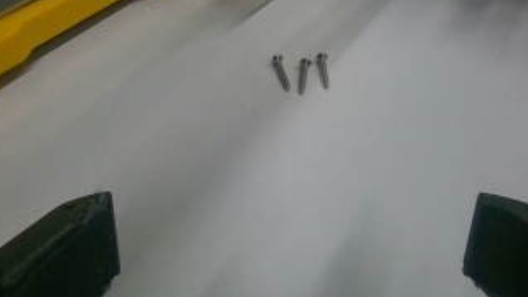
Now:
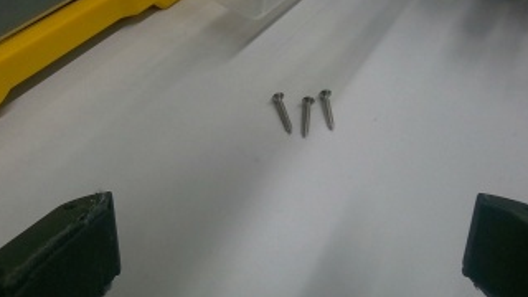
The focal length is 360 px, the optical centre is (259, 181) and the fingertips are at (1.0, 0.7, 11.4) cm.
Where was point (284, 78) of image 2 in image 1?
[284, 45]
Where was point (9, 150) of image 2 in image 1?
[32, 101]
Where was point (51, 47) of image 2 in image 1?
[72, 11]
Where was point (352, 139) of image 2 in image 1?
[347, 98]
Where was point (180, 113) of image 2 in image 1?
[186, 73]
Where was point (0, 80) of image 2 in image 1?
[26, 38]
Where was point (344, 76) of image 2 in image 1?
[340, 44]
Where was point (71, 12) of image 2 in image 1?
out of view
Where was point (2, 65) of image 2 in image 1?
[27, 24]
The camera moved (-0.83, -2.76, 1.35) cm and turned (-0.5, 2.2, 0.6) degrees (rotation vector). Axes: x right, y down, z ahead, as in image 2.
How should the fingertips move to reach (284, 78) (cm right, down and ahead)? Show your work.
In image 1: (284, 45)
Lens distortion: small
Corrected for the turn = (284, 45) rotated by (0.5, -2.2, -0.6) degrees = (269, 41)
Shift in y = 41 - 78 = -37 px
Pixels from centre = 41 - 181 = -140 px
Depth = (focal length × move down - pixels from centre × move ahead) / shift = (360 × (-2.76) - (-140) × 1.35) / (-37) = (-993.6 - (-189)) / (-37) = -804.6 / (-37) = 21.7 cm
Right of the camera = (x - centre x) × depth / focal length = (284 - 259) × 21.7 / 360 = 1.5 cm
Down from the camera = (y - centre y) × depth / focal length = (78 - 181) × 21.7 / 360 = -6.2 cm
Offset = (right, down, depth) - fingertips = (1.5, -6.2, 21.7) - (1.0, 0.7, 11.4) = (0.5, -6.9, 10.3) cm
Between the fingers? no
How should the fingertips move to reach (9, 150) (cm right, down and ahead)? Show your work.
In image 1: (32, 101)
Lens distortion: small
Corrected for the turn = (32, 101) rotated by (0.5, -2.2, -0.6) degrees = (11, 98)
Shift in y = 98 - 150 = -52 px
Pixels from centre = 98 - 181 = -83 px
Depth = (focal length × move down - pixels from centre × move ahead) / shift = (360 × (-2.76) - (-83) × 1.35) / (-52) = (-993.6 - (-112.05)) / (-52) = -881.55 / (-52) = 17.0 cm
Right of the camera ≈ -12.0 cm
Down from the camera ≈ -1.5 cm
Offset = (right, down, depth) - fingertips = (-12.0, -1.5, 17.0) - (1.0, 0.7, 11.4) = (-13.0, -2.2, 5.6) cm
Between the fingers? no
